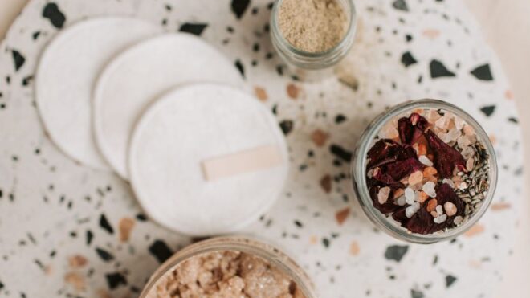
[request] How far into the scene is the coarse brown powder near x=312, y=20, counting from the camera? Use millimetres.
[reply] The camera is 411 mm from the coarse brown powder near x=312, y=20.
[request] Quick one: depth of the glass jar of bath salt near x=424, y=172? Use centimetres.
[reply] I'd say 39.0 cm.
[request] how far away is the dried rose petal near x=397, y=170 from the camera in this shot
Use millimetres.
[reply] It's about 389 mm away.
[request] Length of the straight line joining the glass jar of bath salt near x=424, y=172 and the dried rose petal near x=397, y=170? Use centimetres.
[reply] 1.2 cm
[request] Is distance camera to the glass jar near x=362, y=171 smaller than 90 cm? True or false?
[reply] True
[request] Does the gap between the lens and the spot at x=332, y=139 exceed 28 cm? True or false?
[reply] True
